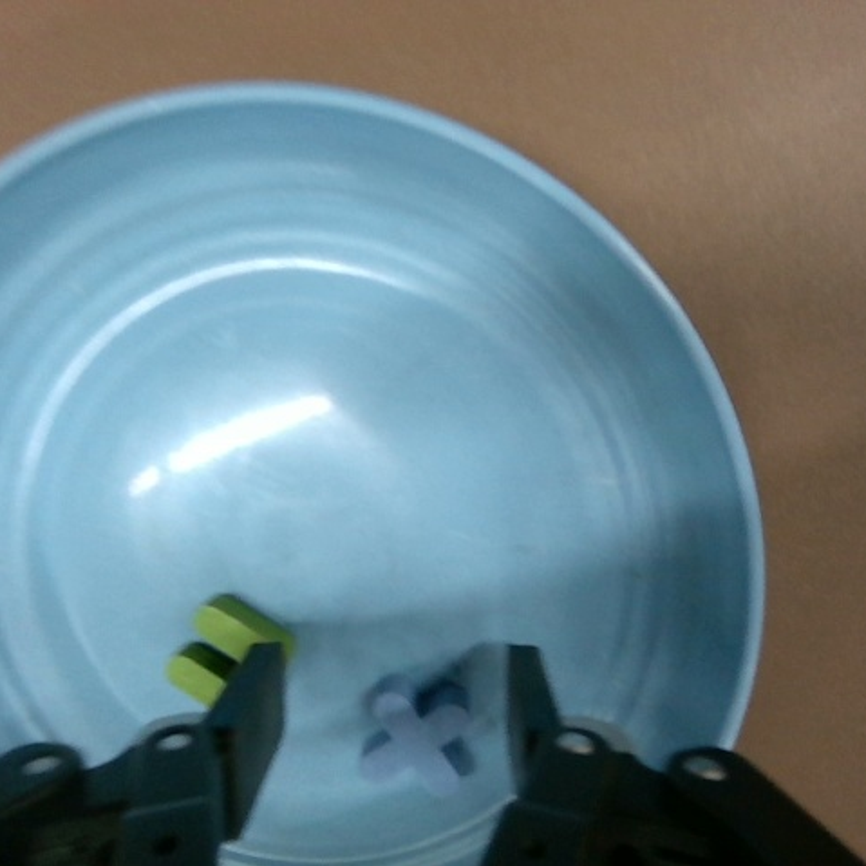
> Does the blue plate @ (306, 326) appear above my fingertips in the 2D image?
Yes.
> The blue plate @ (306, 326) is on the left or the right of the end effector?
To line up with the blue plate @ (306, 326), the gripper must shift left.
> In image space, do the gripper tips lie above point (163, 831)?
Yes.
